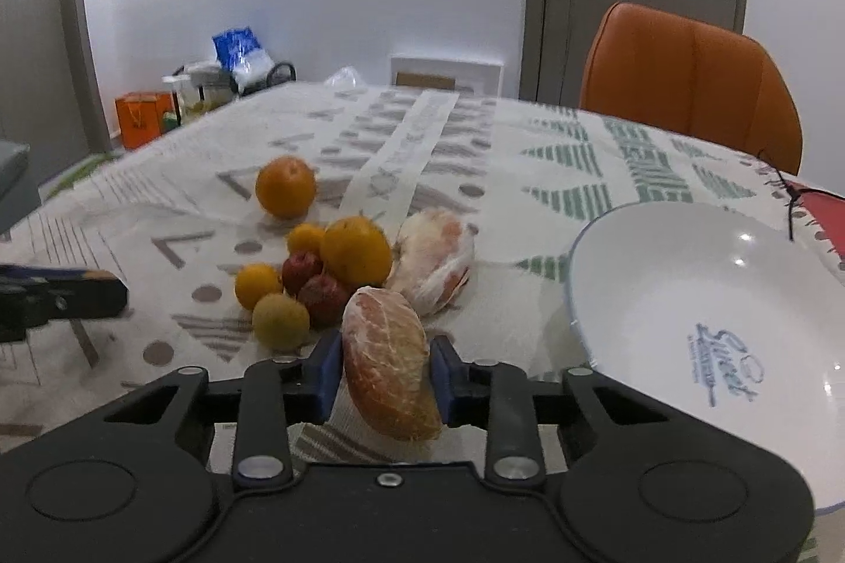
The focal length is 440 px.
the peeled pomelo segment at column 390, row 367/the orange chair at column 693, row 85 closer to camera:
peeled pomelo segment
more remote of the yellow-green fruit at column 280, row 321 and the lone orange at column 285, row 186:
lone orange
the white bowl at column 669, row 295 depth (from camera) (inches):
8.2
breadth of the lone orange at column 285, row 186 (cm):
4.1
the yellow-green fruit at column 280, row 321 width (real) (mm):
28
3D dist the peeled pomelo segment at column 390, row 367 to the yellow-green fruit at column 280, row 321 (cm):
8.2
